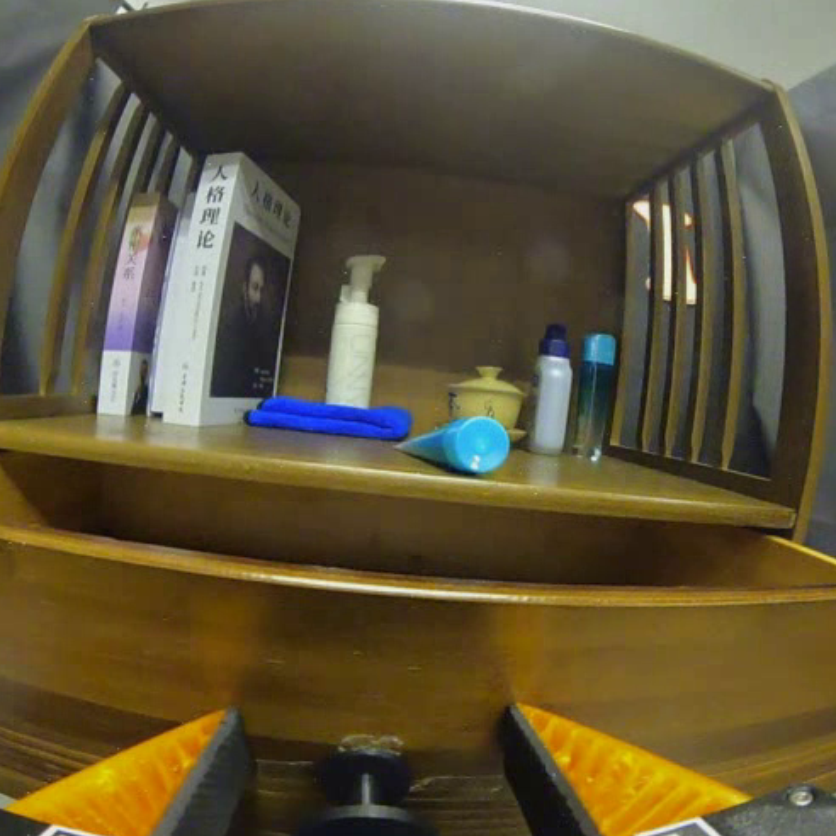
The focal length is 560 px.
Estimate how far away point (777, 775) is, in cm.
15.1
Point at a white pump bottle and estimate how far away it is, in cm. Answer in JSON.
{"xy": [349, 372], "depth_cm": 52.6}
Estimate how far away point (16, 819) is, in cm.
6.5
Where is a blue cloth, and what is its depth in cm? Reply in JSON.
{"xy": [296, 415], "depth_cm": 48.9}
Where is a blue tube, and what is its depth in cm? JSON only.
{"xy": [469, 446], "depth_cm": 29.4}
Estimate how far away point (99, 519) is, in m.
0.426
